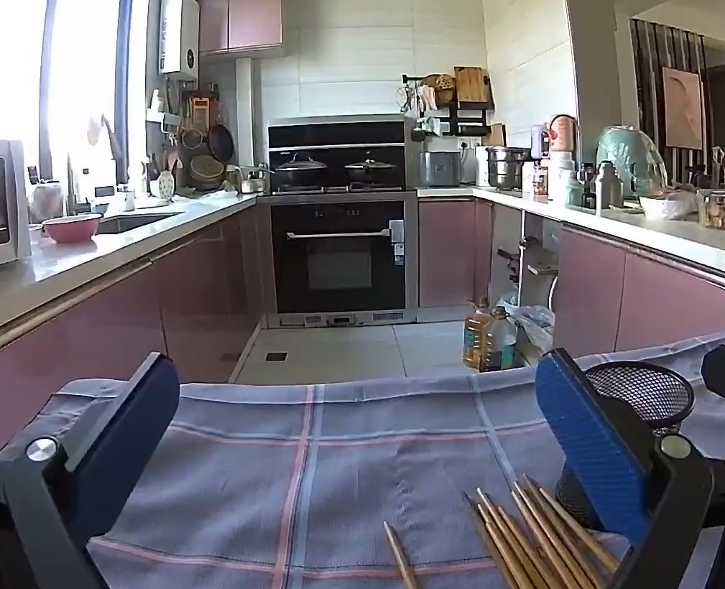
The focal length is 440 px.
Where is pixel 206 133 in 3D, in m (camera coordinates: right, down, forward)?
(-1.030, -1.035, 2.634)

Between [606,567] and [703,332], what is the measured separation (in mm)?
795

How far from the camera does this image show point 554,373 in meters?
0.098

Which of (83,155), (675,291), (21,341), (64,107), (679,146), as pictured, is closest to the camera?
(21,341)

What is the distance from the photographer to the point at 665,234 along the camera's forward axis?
2.803 ft

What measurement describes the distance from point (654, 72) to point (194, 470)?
4118 mm

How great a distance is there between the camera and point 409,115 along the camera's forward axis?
9.225 ft

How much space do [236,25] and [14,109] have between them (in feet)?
5.596

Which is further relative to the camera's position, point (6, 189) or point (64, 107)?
point (64, 107)

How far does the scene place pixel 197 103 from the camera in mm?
2527

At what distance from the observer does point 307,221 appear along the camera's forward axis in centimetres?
246.0

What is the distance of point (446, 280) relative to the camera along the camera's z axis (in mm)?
2600

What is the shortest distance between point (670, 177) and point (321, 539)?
4.066m

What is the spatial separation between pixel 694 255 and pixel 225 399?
0.931 metres

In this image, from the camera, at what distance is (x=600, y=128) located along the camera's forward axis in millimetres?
1707

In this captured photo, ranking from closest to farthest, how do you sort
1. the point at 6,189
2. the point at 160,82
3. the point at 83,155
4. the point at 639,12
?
the point at 6,189 → the point at 83,155 → the point at 160,82 → the point at 639,12

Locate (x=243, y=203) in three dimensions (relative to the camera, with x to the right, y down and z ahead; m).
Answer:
(-0.595, -0.444, 2.113)

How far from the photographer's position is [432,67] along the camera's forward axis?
2.756 m

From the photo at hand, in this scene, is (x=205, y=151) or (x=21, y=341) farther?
(x=205, y=151)

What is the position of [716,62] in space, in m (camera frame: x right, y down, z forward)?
(3.553, -2.101, 2.856)

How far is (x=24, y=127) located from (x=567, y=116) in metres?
2.241

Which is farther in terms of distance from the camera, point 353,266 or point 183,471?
point 353,266

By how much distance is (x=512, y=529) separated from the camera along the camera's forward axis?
26.0cm
